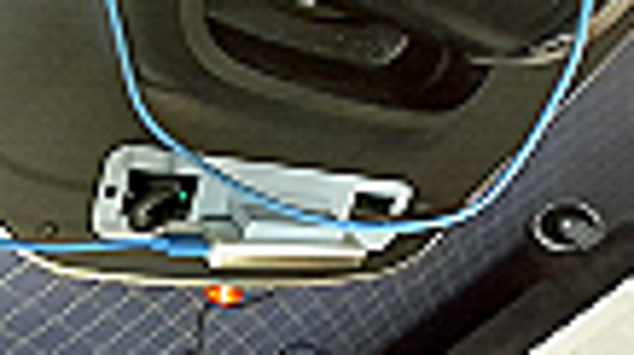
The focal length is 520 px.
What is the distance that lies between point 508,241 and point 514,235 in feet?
0.058

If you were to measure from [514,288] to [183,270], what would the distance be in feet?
3.943

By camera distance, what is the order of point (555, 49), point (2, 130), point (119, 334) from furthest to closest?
point (119, 334), point (555, 49), point (2, 130)

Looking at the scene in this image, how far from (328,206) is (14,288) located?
19.32 inches

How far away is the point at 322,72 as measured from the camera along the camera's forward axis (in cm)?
30.5

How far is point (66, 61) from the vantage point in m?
0.215

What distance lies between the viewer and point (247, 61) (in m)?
0.249

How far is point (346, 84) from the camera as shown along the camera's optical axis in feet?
1.014

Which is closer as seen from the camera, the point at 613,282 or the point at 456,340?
the point at 613,282

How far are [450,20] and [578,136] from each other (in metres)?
0.997

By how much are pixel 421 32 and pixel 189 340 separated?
718 mm

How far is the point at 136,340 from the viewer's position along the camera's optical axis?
77.2cm

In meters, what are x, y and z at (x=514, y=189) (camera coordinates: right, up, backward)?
(0.392, -0.023, -1.091)

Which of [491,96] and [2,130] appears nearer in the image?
[2,130]

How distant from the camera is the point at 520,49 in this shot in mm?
265

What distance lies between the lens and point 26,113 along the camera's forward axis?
8.42 inches

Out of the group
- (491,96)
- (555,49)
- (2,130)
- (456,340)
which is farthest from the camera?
(456,340)

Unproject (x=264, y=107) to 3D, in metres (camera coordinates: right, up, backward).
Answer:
(-0.028, 0.037, -0.275)

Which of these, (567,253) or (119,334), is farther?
(567,253)

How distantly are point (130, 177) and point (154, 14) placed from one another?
8.1cm

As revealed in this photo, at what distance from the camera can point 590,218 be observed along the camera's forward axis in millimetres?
1164

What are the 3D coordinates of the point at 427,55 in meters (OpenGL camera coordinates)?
(0.073, 0.081, -0.357)

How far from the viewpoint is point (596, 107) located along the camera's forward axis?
108.6 centimetres
